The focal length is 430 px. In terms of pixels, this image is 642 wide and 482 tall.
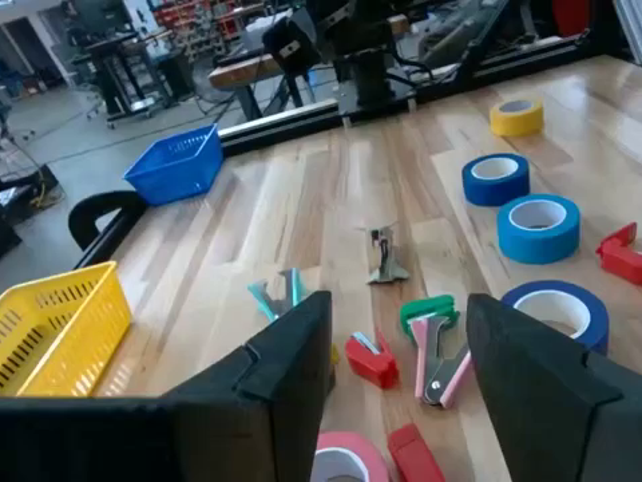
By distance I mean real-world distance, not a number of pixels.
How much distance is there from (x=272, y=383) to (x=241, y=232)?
1.488 feet

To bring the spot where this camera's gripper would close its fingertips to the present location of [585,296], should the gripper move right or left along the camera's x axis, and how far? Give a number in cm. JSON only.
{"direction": "right", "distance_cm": 13.6}

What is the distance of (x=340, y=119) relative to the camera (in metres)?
0.711

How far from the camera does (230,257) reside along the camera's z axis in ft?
1.524

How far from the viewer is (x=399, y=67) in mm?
720

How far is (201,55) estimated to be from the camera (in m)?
5.357

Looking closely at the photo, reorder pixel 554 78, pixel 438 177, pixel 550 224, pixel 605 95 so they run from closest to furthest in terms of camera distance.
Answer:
pixel 550 224
pixel 438 177
pixel 605 95
pixel 554 78

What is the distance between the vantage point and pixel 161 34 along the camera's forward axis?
4.776 m

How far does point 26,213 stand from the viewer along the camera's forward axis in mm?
3766

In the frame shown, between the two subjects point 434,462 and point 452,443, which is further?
point 452,443

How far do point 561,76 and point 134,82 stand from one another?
4.981 meters

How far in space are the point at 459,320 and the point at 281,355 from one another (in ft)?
0.798

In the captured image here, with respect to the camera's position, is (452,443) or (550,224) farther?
(550,224)

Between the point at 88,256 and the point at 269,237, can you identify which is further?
the point at 88,256

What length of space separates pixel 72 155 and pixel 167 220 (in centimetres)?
466.1

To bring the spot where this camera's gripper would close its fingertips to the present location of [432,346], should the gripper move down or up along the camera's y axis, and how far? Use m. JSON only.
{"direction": "down", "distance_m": 0.046}

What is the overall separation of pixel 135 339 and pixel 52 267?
2.779 meters

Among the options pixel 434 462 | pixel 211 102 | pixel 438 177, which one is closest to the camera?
pixel 434 462

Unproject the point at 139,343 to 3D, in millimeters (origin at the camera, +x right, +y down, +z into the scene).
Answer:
(-156, 89, 390)

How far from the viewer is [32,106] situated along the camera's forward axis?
16.294ft

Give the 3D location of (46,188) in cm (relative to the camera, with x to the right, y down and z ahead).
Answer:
(-231.6, -44.8, 389.0)

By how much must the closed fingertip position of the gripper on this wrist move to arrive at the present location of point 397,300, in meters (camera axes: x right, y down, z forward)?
(0.039, 0.026, 0.222)

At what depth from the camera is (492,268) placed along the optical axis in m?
0.324

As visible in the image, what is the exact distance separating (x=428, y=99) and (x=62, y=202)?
12.506 ft

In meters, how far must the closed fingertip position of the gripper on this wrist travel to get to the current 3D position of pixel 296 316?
0.032

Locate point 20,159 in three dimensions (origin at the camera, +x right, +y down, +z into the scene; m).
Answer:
(-2.678, -0.726, 4.136)

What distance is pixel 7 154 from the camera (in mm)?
4136
